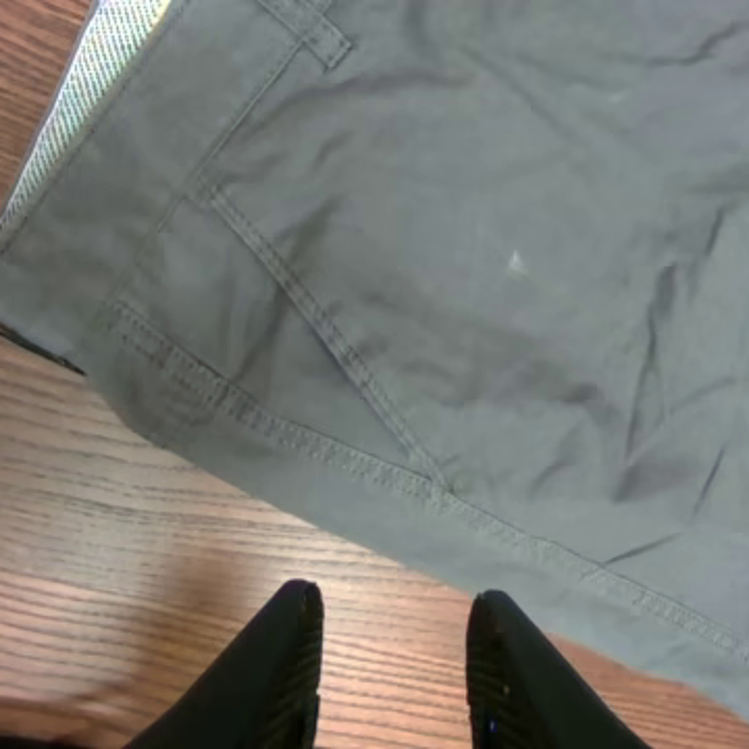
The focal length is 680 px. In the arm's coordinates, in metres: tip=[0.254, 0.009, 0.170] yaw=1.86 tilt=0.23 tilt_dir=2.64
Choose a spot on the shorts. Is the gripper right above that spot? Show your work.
Shorts: pixel (566, 248)
Going straight down, the gripper lands at: (327, 339)
Offset right in the image ≈ 0.092 m
Offset up in the image ≈ 0.032 m
Image right, in the arm's axes = (cos(yaw), sin(yaw)) = (cos(1.86), sin(1.86)) = (-0.285, 0.958)
Image up, in the arm's axes = (-sin(yaw), cos(yaw)) = (-0.958, -0.285)
Move = offset right × image right + offset up × image up = 0.092 × (-0.285, 0.958) + 0.032 × (-0.958, -0.285) = (-0.057, 0.079) m
Goal = tip + move = (0.254, 0.009) + (-0.057, 0.079) = (0.197, 0.088) m
Length of the move = √((-0.057)² + 0.079²) = 0.097 m
Lined up (within 0.02 m)? 0.097 ≥ 0.02, so no
